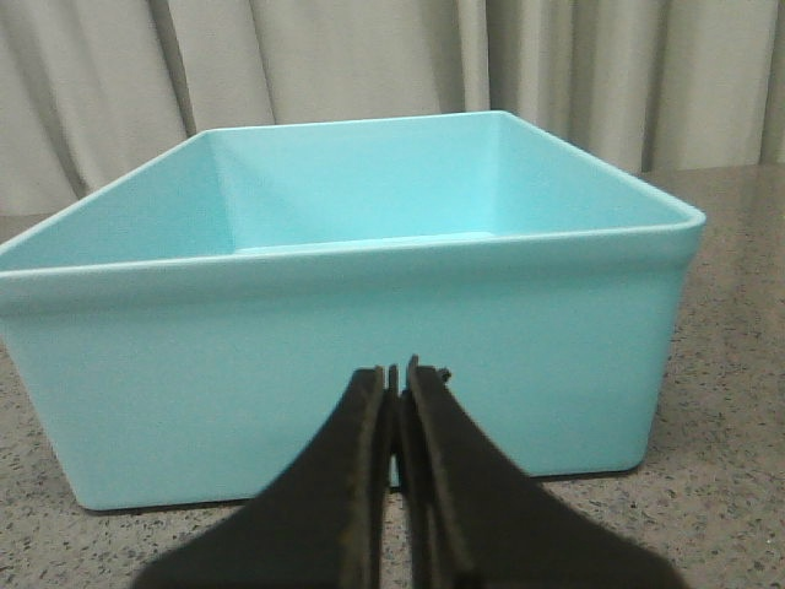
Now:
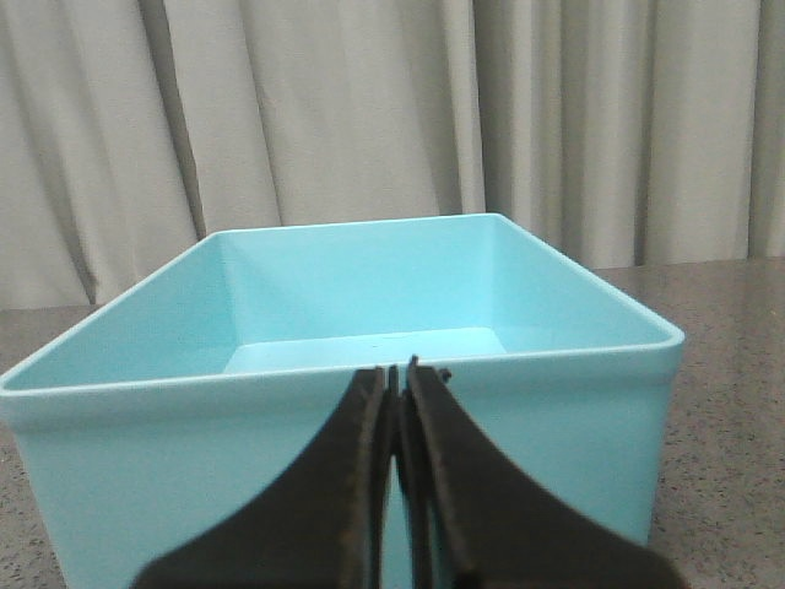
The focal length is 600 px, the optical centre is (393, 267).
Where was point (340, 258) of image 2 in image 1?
[338, 159]
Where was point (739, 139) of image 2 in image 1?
[759, 35]
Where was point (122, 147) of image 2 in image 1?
[105, 43]
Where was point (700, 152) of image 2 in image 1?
[719, 50]
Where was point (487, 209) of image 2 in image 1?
[491, 113]
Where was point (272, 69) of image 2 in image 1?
out of view
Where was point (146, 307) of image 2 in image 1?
[135, 202]
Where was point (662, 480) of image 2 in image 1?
[666, 374]
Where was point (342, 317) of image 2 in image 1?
[341, 221]
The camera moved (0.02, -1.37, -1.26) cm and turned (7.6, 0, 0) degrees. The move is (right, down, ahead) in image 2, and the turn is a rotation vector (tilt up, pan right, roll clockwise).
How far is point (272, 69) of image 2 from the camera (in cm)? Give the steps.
In image 1: out of view, so can't triangulate
Depth: about 65.4 cm
